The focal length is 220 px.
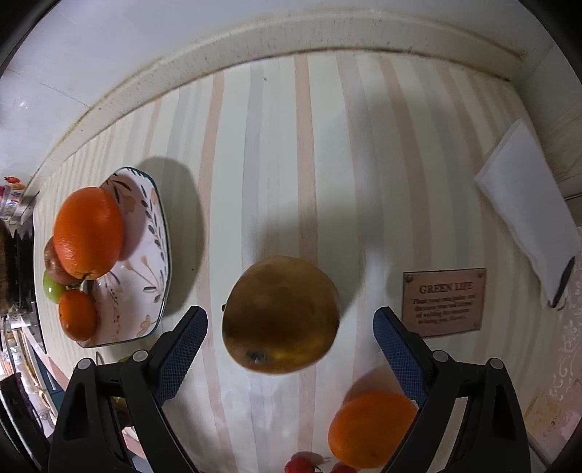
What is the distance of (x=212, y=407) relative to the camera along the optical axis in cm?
16.1

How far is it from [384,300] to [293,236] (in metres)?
0.076

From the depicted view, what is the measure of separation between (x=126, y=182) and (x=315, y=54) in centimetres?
21.7

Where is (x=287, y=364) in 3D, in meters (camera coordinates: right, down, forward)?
(-0.001, 0.052, 0.091)

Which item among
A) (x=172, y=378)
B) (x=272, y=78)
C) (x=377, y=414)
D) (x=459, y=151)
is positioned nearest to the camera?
(x=172, y=378)

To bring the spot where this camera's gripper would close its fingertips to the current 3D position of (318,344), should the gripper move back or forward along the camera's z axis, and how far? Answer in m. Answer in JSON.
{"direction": "back", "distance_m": 0.037}

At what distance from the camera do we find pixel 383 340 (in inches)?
3.81

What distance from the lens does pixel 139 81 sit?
0.157 m

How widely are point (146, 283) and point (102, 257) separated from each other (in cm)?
4.8

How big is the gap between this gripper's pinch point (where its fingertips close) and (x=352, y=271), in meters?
0.047

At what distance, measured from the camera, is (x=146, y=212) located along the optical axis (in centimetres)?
17.0

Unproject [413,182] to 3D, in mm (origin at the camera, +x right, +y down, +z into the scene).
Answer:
(87, -46, 137)

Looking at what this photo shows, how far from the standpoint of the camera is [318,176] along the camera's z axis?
0.150m

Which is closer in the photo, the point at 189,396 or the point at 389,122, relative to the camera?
the point at 389,122

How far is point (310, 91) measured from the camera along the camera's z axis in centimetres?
15.3

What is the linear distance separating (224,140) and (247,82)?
6.6 centimetres

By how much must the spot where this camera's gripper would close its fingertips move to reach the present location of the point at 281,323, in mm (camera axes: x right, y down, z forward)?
(-4, -5, -40)

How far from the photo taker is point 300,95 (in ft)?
0.509

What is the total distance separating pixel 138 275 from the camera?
0.172 m

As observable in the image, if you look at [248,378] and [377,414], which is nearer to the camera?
[377,414]

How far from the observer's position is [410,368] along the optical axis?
0.223ft

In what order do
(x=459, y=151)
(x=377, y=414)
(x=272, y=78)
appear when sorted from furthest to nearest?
(x=272, y=78)
(x=459, y=151)
(x=377, y=414)

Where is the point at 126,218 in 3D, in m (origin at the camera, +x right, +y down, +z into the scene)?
(-0.161, -0.028, 0.179)

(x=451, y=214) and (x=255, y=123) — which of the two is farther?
(x=255, y=123)

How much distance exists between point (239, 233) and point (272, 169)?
0.174 ft

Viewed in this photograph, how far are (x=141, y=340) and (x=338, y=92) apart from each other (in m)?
0.294

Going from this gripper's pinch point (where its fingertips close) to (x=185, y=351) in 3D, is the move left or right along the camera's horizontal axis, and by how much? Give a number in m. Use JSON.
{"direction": "left", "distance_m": 0.046}
